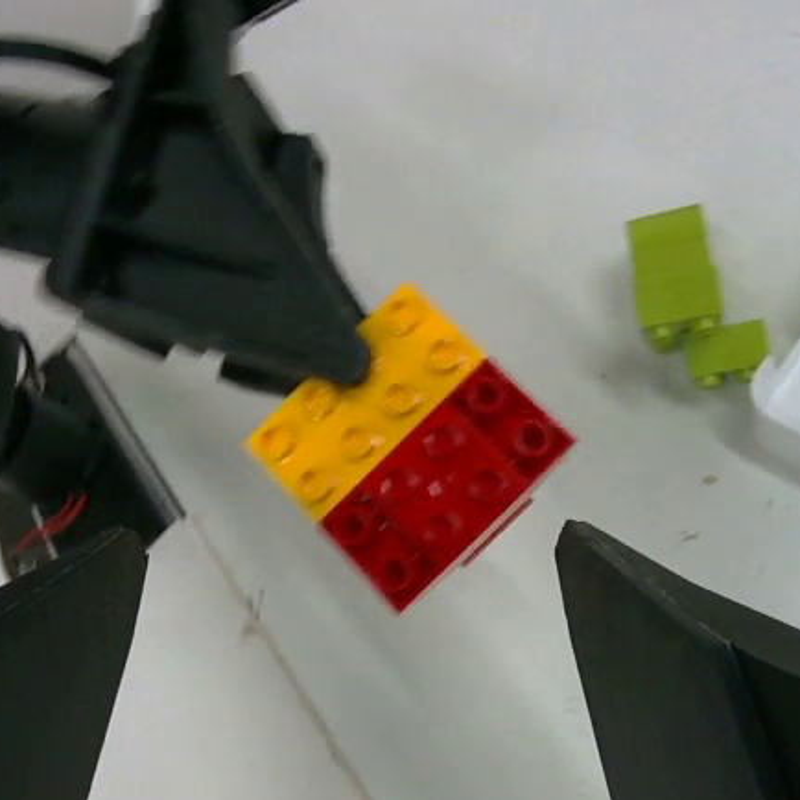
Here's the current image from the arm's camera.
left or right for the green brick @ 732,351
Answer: right
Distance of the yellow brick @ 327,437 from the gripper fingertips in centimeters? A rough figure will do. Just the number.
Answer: 5
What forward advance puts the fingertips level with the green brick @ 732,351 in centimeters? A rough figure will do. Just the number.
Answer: 14
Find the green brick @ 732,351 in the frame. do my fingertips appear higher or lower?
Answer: lower
